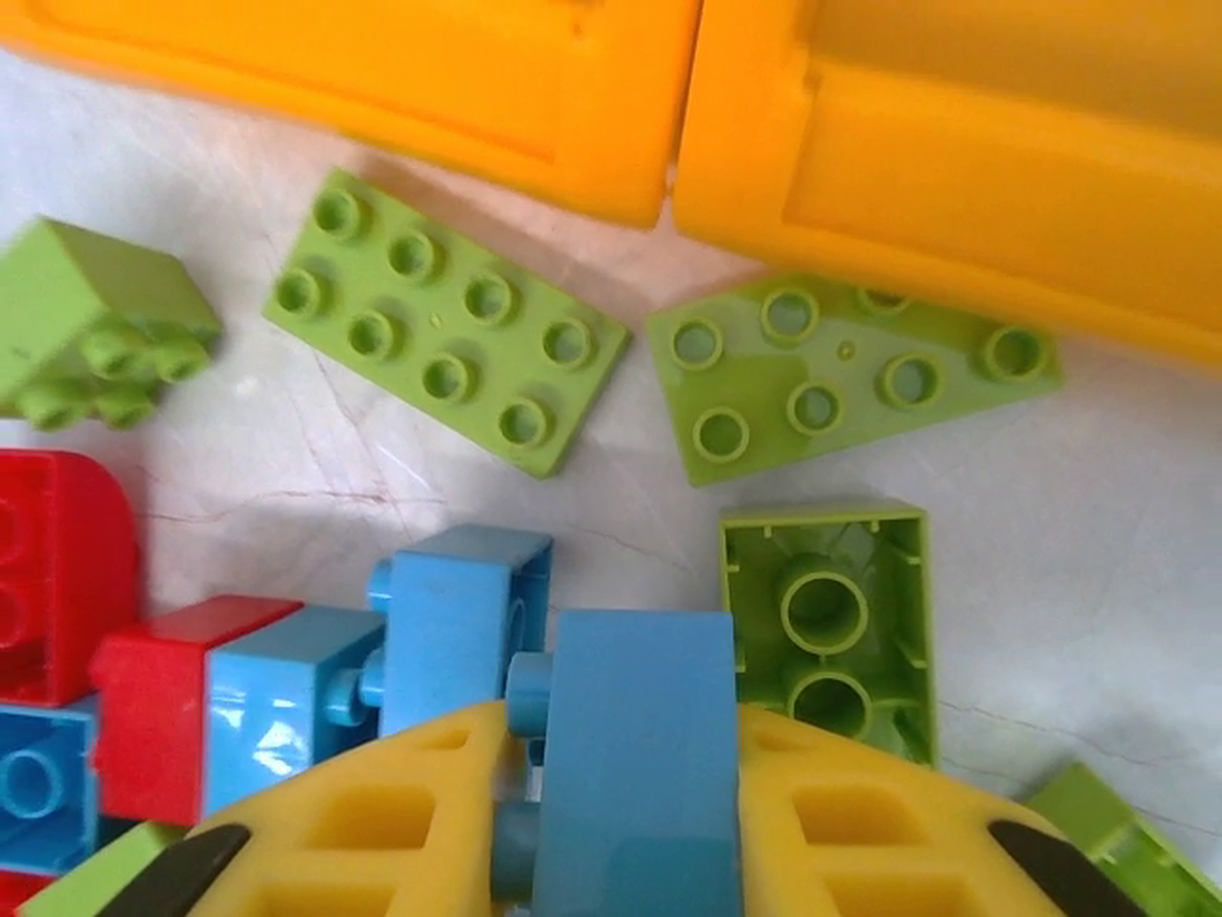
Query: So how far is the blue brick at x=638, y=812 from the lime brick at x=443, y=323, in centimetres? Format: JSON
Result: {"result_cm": 9.4}
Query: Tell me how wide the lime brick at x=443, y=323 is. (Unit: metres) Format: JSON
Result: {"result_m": 0.031}
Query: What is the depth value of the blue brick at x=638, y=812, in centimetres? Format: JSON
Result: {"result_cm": 7.0}
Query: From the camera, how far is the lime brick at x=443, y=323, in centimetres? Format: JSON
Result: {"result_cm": 13.7}
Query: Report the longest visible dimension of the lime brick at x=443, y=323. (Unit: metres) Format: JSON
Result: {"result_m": 0.063}
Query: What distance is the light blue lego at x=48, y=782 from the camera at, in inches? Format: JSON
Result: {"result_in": 5.6}
